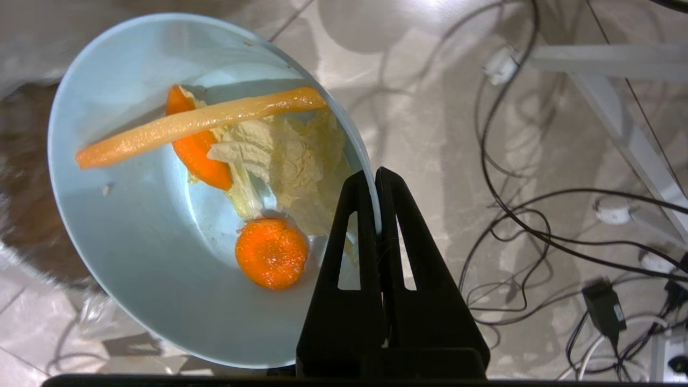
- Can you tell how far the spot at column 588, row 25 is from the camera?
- ~51.6 centimeters
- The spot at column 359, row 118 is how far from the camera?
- ~56.0 centimeters
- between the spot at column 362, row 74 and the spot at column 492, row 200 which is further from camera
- the spot at column 492, row 200
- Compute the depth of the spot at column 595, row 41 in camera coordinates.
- ~52.4 centimeters
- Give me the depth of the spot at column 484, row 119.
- ~56.2 centimeters
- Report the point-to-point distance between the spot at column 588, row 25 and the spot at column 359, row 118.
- ~37.3 centimeters
